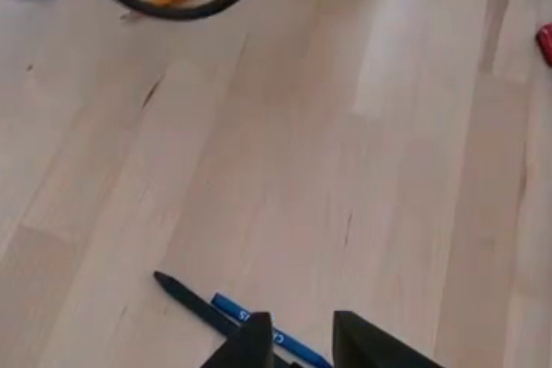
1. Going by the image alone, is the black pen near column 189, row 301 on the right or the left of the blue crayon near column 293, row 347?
left
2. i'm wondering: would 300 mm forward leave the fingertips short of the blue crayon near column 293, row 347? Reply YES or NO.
NO
